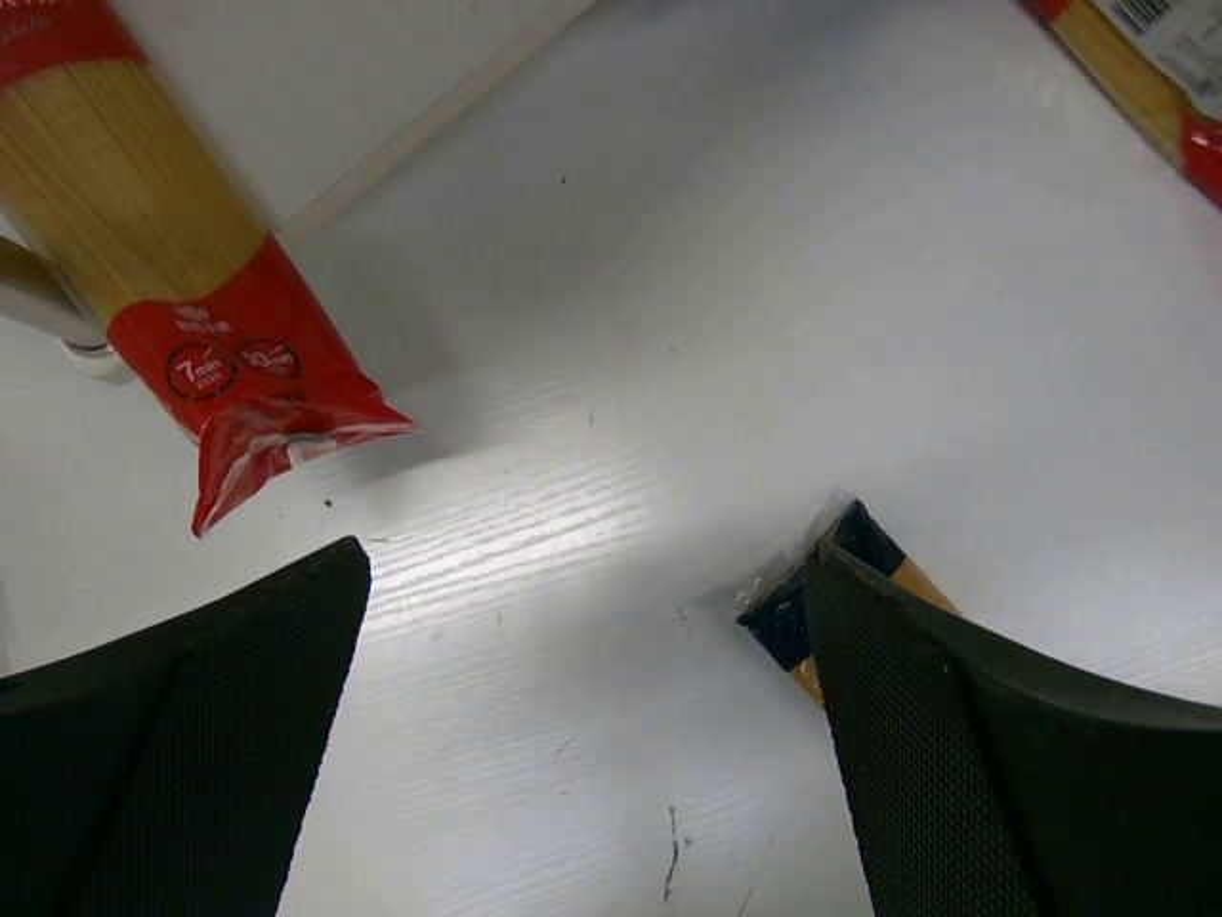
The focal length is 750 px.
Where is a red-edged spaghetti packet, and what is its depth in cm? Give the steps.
Location: (111, 186)
Edge pixels: (70, 294), (240, 194)
Size in pixels = √((240 − 70)² + (294 − 194)²) = 197 px
Physical size ≈ 6.9 cm
Depth = focal length × physical size / size in pixels = 750 × 6.9 / 197 = 26.3 cm
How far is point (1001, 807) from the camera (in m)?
0.070
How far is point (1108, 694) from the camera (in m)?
0.075
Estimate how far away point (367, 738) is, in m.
0.337
